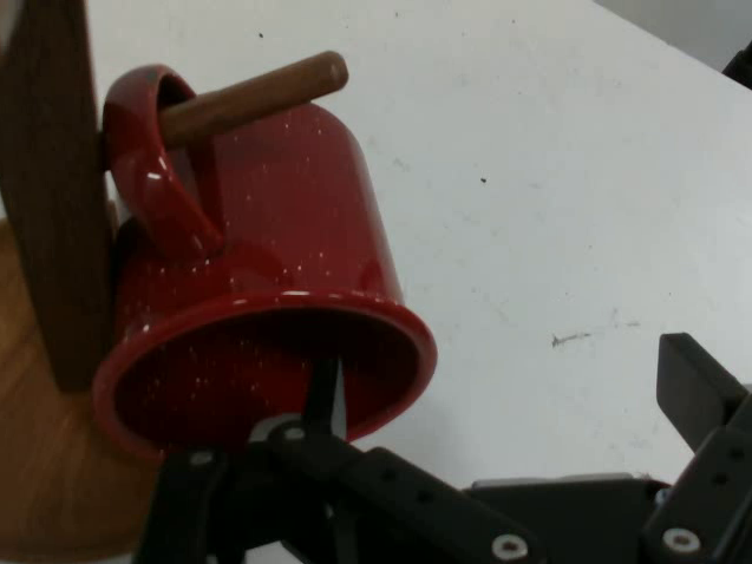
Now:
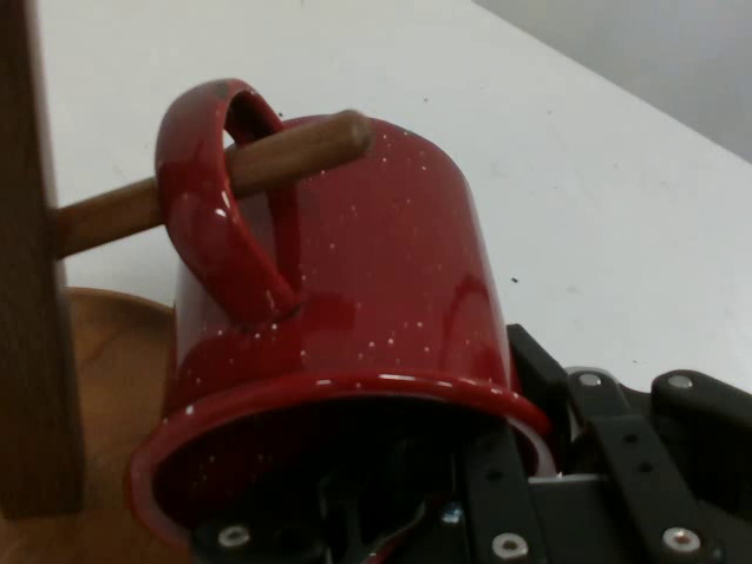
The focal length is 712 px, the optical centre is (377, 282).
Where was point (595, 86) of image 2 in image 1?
out of view
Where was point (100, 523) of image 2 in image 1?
hidden
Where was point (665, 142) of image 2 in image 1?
[622, 45]
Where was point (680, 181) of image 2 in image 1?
[636, 82]
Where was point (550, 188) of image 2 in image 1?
[515, 94]
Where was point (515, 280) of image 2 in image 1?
[483, 180]
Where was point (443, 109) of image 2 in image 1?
[414, 23]
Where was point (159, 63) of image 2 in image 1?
out of view
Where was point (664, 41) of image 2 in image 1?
out of view
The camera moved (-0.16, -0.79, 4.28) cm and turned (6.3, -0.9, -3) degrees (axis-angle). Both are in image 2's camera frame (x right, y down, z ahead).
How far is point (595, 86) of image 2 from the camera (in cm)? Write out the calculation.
Match in image 1: out of view, so can't triangulate
Estimated depth ≈ 46.7 cm
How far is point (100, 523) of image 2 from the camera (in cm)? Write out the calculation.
Match in image 1: hidden, so can't triangulate
Estimated depth ≈ 22.8 cm
